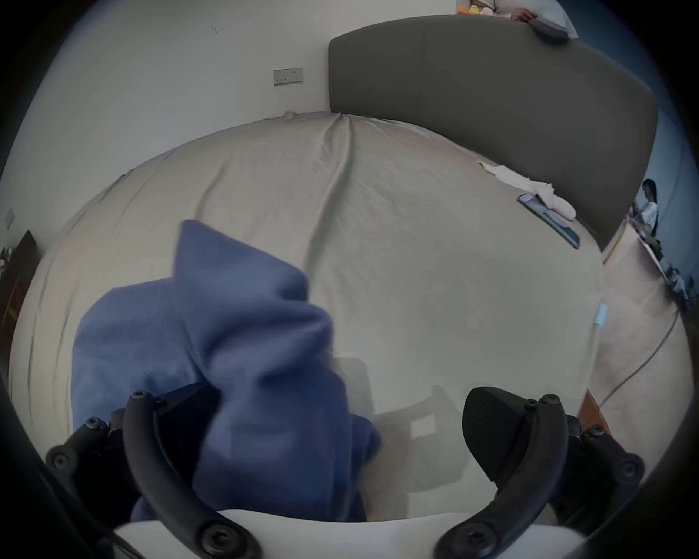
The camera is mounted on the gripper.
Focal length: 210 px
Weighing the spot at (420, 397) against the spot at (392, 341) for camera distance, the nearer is the spot at (420, 397).
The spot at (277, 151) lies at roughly 408 mm from the camera.
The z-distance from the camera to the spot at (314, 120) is 727 mm.
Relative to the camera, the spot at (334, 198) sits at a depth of 257 mm.
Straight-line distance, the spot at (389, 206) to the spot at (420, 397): 213 mm.
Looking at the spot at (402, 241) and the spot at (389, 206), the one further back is the spot at (389, 206).
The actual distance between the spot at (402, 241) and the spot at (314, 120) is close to 852 mm.
